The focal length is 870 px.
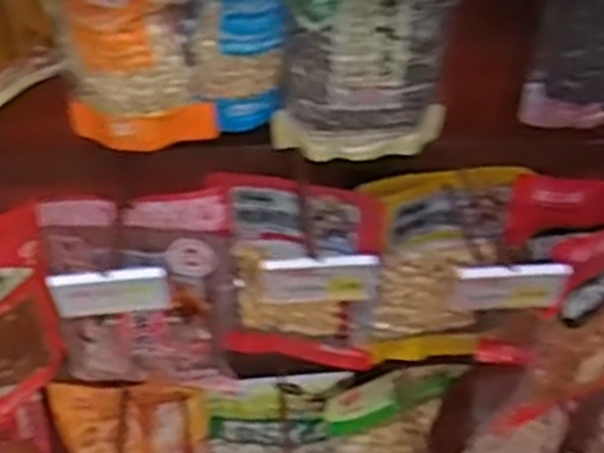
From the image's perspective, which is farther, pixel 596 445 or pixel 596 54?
pixel 596 445

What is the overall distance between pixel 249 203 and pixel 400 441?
40.0 cm

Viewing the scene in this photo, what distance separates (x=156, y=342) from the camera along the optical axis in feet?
2.880

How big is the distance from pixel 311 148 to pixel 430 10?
0.163m

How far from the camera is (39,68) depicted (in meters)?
0.757

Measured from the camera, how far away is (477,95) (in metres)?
0.797

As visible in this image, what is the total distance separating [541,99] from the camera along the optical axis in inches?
31.46

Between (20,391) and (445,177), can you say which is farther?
(20,391)

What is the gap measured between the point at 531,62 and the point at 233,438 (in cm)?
56.6

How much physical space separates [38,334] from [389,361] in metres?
0.384

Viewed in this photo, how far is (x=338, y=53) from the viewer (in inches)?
28.67

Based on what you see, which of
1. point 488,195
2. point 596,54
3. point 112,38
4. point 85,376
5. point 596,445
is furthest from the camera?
point 596,445

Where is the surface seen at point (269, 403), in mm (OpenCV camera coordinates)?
(-38, 205, 993)

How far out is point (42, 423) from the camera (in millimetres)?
1016

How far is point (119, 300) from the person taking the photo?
2.064ft

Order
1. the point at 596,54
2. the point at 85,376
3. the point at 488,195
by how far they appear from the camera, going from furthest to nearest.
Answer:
the point at 85,376
the point at 488,195
the point at 596,54

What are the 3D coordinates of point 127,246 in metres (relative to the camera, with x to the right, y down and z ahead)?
(-0.165, 0.019, 0.811)

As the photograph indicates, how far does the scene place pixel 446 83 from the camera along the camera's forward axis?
79.5cm

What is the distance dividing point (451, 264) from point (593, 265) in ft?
0.472

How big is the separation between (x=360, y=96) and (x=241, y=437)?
487mm

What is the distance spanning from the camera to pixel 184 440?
103.5 centimetres

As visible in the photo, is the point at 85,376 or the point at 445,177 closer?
the point at 445,177

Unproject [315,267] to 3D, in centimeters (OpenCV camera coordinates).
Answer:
(1.0, 3.0, 63.8)
